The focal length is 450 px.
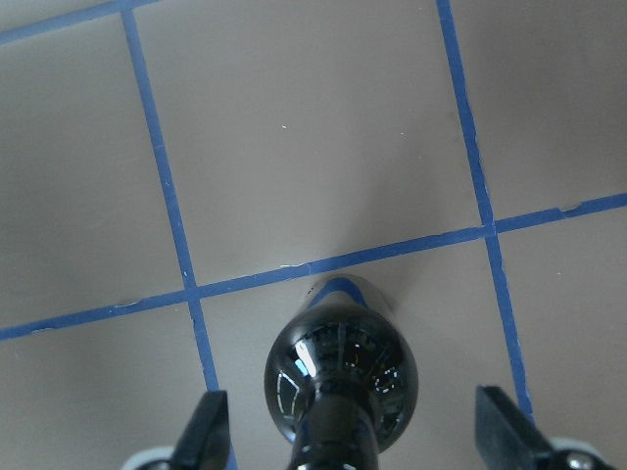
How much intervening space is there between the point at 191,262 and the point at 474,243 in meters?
0.225

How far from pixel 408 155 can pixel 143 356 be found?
0.270 meters

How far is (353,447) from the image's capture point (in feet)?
0.454

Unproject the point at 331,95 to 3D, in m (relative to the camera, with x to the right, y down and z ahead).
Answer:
(0.010, -0.107, 0.354)

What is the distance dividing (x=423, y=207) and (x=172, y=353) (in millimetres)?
235

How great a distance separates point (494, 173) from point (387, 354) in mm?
202

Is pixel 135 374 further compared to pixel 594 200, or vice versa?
pixel 135 374

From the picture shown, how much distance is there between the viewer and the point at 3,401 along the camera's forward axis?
15.10 inches

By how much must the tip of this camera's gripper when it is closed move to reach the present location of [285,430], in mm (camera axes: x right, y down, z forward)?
(-26, 30, 45)

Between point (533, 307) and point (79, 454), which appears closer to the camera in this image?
point (533, 307)

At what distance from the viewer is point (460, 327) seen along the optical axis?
13.97 inches

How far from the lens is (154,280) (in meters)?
0.370

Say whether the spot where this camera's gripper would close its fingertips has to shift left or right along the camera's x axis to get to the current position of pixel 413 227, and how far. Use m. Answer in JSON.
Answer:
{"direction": "right", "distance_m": 0.063}

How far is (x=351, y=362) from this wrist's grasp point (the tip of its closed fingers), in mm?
38

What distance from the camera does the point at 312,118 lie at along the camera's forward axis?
0.356 metres

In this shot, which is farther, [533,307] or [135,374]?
[135,374]

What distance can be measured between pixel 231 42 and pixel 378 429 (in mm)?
301

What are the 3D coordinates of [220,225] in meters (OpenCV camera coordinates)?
(-0.079, -0.005, 0.364)

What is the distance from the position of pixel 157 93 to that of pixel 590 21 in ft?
1.111

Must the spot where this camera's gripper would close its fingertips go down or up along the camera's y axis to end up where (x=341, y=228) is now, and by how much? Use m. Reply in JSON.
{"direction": "up", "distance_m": 0.063}

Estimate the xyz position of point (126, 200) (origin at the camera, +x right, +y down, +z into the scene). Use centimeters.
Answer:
(-15.7, -2.6, 36.8)

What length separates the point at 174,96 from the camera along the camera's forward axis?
0.362m

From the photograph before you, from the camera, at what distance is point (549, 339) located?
1.151 feet

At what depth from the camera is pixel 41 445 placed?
383 mm

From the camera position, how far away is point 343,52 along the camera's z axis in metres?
0.352
